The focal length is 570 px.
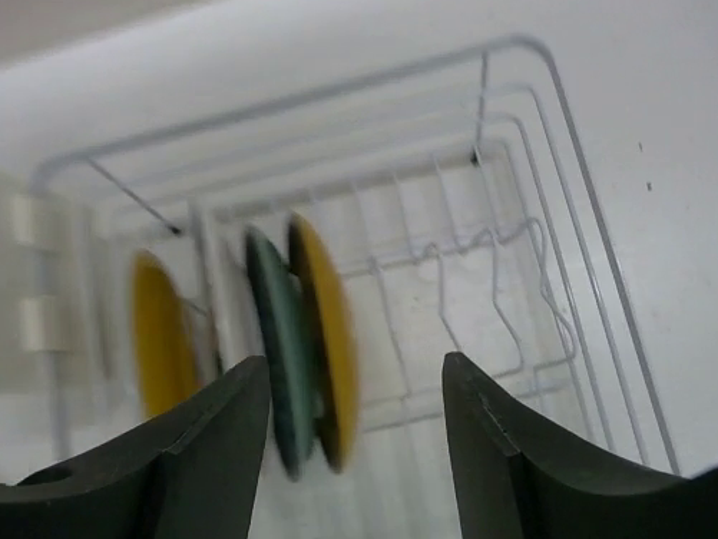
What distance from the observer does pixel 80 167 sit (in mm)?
458

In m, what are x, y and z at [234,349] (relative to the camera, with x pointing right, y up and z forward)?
(-0.053, -0.034, 0.243)

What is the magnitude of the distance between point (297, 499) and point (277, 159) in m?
0.25

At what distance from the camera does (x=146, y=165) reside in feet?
1.48

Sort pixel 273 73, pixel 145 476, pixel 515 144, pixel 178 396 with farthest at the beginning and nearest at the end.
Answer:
pixel 273 73 → pixel 515 144 → pixel 178 396 → pixel 145 476

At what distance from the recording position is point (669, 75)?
409mm

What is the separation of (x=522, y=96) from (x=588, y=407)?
22.8cm

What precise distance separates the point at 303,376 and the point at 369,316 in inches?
5.53

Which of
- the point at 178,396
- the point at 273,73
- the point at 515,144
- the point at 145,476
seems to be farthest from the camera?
the point at 273,73

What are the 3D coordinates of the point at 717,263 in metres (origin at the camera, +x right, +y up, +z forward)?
(0.244, 0.005, 0.376)

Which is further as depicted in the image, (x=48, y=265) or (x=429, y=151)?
(x=429, y=151)

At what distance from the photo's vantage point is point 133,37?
18.82 inches

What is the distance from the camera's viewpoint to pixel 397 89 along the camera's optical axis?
1.426 ft

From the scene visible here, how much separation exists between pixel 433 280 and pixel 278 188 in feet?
0.44

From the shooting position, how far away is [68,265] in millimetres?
343

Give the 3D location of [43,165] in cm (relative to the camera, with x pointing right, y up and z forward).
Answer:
(-25.4, 8.3, 46.3)

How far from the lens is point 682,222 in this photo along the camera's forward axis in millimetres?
385

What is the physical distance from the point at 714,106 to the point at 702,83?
19 millimetres

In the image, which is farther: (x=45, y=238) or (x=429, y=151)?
(x=429, y=151)

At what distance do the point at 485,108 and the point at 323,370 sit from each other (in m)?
0.25

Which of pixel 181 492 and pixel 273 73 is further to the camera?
pixel 273 73

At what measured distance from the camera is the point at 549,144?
40.8cm

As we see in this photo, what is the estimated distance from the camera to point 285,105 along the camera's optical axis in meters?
0.44
